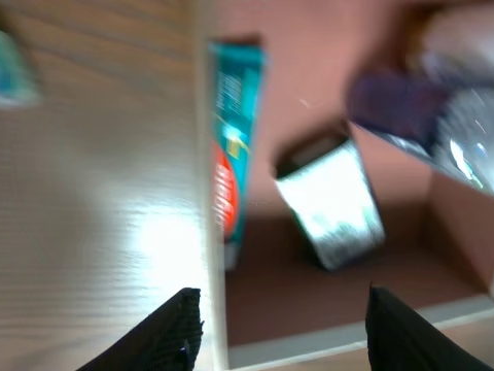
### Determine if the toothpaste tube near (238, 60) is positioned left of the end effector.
yes

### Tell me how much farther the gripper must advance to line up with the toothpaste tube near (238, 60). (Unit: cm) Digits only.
13.9

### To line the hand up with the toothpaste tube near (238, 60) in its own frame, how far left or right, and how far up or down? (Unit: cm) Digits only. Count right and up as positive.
-2.2, 5.2

